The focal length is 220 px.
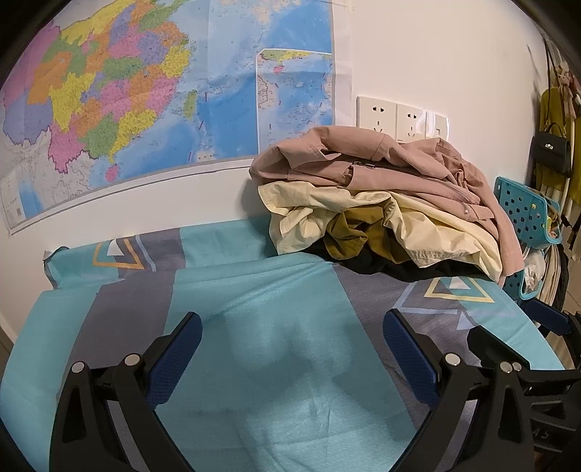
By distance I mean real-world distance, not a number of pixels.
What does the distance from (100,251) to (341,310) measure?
47.0 cm

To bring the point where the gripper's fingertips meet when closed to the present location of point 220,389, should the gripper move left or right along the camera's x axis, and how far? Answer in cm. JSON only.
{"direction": "left", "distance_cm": 6.7}

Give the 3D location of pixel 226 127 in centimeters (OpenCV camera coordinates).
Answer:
(-10.1, -19.4, 30.5)

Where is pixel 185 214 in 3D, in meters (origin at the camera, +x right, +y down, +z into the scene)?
(-0.188, -0.066, 0.365)

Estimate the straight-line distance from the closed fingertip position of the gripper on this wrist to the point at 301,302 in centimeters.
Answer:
15.4

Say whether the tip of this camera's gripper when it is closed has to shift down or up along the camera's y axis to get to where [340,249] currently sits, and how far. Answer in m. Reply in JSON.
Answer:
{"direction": "up", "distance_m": 0.037}

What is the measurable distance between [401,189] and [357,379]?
0.242m

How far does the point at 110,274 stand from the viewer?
356 mm

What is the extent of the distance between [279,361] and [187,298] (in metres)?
0.159

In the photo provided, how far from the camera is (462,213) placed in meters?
0.265

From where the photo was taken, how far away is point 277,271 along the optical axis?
1.063 ft

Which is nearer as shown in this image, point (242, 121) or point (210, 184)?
point (242, 121)

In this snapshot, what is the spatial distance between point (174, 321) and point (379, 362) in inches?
9.77

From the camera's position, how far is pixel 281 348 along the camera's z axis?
0.224 m

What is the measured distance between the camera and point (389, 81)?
0.295m

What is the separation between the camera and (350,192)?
0.916ft

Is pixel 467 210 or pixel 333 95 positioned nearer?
pixel 467 210

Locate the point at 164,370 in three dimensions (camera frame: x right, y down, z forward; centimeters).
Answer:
(-4.8, 4.5, 6.6)

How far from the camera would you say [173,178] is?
1.080 feet

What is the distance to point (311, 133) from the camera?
10.65 inches

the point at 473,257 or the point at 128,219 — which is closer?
the point at 473,257

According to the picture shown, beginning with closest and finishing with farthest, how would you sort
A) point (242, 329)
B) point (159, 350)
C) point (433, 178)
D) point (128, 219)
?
point (159, 350), point (242, 329), point (433, 178), point (128, 219)

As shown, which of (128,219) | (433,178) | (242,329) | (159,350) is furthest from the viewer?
(128,219)

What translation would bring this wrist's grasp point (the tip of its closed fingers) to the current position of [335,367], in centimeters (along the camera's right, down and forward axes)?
(4.6, 8.3, 7.2)

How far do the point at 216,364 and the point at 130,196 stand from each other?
327 mm

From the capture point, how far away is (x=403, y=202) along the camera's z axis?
273 millimetres

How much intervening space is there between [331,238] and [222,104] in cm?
27.0
